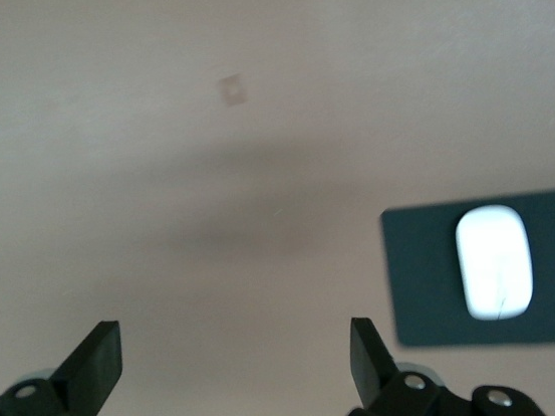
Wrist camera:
lens-to-white mouse near (x=494, y=252) distance:
0.36 metres.
length (the white mouse near (x=494, y=252)):
0.11 metres.
